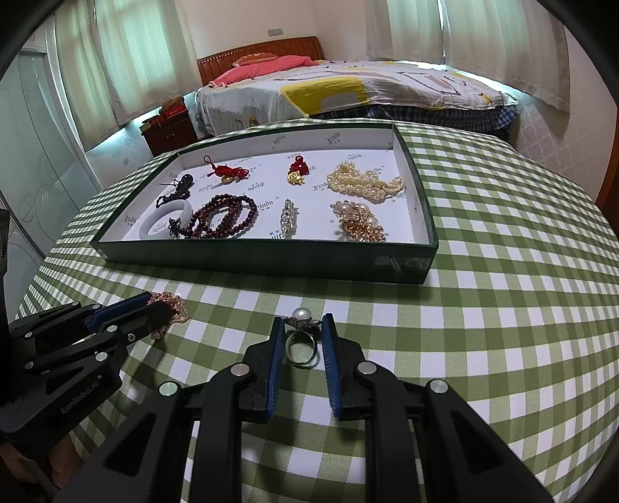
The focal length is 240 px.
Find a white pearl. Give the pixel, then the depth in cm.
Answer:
[302,341], 12.6 cm

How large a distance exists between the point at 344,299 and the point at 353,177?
123 millimetres

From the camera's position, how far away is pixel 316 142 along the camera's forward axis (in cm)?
27.5

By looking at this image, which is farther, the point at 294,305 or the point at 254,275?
the point at 254,275

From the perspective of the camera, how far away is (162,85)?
1457mm

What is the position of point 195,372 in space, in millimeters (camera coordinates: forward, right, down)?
(123, -63, 64)

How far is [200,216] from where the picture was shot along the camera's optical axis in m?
0.211

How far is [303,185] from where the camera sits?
22.7cm

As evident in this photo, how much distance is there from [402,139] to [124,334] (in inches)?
11.13

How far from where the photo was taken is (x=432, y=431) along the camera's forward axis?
0.049m

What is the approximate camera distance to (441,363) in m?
0.102

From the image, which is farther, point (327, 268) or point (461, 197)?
point (461, 197)

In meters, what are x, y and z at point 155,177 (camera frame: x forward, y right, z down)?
(0.285, -0.215, -0.131)

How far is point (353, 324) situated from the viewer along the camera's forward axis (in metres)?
0.128

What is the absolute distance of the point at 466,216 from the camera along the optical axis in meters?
0.167

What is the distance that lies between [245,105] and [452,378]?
0.798 m

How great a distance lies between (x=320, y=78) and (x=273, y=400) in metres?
0.644

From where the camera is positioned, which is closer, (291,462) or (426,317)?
(291,462)
